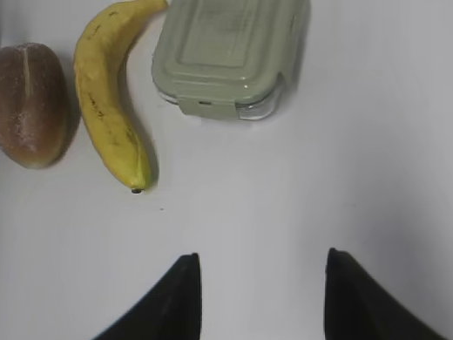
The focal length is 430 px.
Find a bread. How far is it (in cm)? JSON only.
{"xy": [26, 96], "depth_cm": 34.2}
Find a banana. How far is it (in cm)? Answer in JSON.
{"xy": [104, 44], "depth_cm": 37.6}
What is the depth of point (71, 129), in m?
0.394
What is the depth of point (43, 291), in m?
0.346
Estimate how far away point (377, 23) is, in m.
0.386
